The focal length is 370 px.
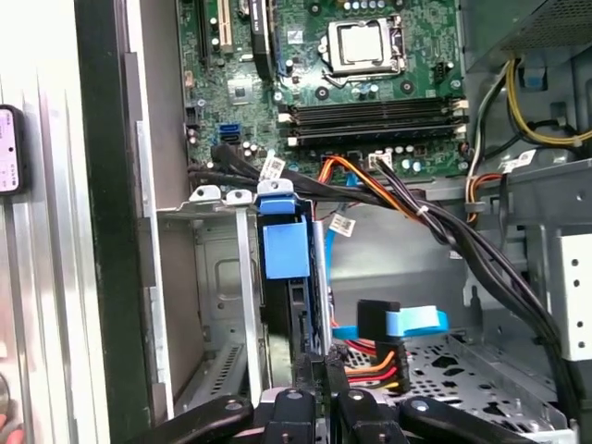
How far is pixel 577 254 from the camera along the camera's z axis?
0.174 meters

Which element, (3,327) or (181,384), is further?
(3,327)

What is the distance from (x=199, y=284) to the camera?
32.9 cm

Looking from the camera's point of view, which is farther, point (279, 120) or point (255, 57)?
point (279, 120)

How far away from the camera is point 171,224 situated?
0.257 m

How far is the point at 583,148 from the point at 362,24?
0.224m

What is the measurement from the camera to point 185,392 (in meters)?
0.238

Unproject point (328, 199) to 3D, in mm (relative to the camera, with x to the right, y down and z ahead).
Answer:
(24, -19, 267)

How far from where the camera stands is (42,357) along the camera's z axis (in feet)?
1.100

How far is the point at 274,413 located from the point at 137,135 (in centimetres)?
13.1

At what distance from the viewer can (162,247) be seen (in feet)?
0.785

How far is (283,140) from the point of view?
31.7 centimetres

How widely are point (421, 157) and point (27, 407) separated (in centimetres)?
42.6

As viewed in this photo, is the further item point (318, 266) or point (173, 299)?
point (173, 299)

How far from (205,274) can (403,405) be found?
0.252 metres

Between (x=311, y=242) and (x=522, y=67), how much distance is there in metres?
0.288

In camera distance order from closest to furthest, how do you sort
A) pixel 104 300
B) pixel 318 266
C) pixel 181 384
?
pixel 104 300
pixel 318 266
pixel 181 384

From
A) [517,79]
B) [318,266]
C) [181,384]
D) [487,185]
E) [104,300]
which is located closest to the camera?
[104,300]

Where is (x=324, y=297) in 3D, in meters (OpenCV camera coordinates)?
(0.014, 0.037, 0.189)

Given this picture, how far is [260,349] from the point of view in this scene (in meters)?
0.184

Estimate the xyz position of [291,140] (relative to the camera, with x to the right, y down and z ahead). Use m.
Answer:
(-0.004, -0.070, 0.296)

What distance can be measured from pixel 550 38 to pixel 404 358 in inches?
10.67

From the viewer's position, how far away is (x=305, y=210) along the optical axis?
0.186 meters
